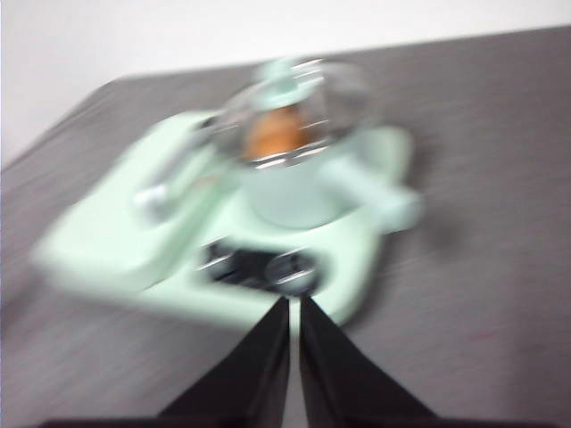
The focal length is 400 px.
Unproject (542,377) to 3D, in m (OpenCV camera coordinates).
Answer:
(0.185, 0.122, 0.297)

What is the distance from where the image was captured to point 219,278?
37.7 centimetres

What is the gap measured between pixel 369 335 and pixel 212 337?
0.511ft

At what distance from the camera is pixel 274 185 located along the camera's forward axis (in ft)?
1.153

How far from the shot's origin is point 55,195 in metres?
0.690

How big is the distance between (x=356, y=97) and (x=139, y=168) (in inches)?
11.21

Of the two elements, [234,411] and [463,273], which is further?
[463,273]

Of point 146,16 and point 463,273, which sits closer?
point 463,273

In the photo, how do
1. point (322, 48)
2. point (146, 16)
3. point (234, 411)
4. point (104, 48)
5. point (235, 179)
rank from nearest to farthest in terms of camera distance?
point (234, 411) → point (235, 179) → point (322, 48) → point (146, 16) → point (104, 48)

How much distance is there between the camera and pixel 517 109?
0.515 meters

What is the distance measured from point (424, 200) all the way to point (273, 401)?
39.6 centimetres

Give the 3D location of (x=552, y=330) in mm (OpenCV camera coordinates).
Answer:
(205, 93, 319)

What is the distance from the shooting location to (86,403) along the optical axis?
38.8 centimetres

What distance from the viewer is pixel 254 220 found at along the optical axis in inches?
15.89

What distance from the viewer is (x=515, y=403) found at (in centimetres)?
29.0

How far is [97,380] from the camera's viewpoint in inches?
15.88

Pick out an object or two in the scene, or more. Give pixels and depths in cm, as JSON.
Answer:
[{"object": "potato", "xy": [272, 134], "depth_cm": 37.4}]

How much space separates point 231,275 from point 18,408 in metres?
0.261
